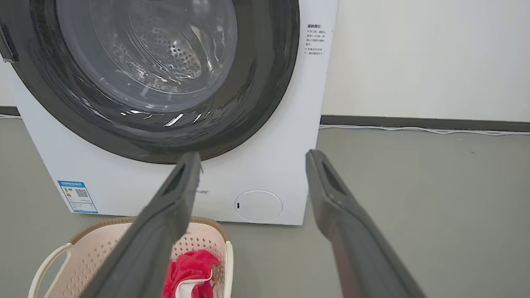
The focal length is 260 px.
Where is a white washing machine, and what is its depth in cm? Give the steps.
Location: (164, 16)
Edge pixels: (6, 72), (326, 72)
Apparent size = 326 − 6 = 320 px
True size ≈ 57.3 cm
Distance = focal length × true size ÷ apparent size = 260 × 57.3 ÷ 320 = 46.6 cm
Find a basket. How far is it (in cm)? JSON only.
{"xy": [88, 249], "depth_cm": 48.3}
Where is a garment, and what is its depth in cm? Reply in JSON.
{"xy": [187, 288], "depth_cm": 42.9}
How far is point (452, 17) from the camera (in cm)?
75.1
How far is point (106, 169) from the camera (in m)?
0.576
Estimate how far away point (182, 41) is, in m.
0.466
